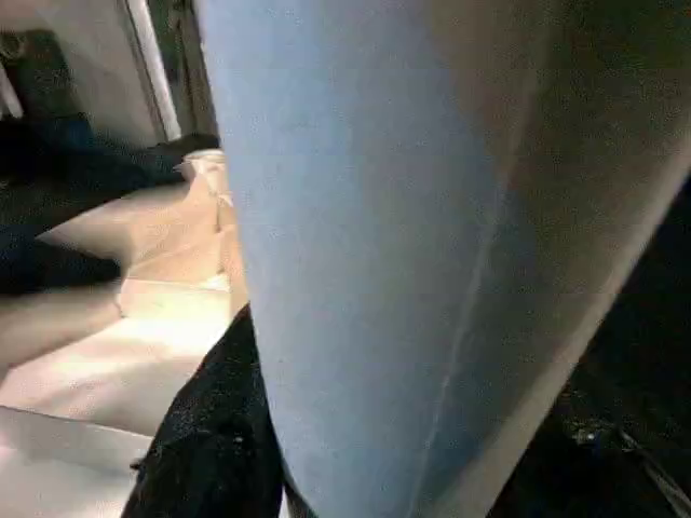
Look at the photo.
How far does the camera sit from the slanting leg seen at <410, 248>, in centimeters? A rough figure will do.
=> The camera is 5 cm from the slanting leg seen at <410, 248>.
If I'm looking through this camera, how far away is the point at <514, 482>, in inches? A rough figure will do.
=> Maybe 3 in.
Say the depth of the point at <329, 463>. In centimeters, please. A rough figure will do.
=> 7 cm or so.
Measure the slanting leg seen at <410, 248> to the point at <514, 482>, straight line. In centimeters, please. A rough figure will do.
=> That's roughly 6 cm.
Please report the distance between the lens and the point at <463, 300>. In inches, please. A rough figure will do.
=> The point at <463, 300> sits about 2 in away.
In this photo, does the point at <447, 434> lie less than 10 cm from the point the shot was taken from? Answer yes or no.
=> Yes
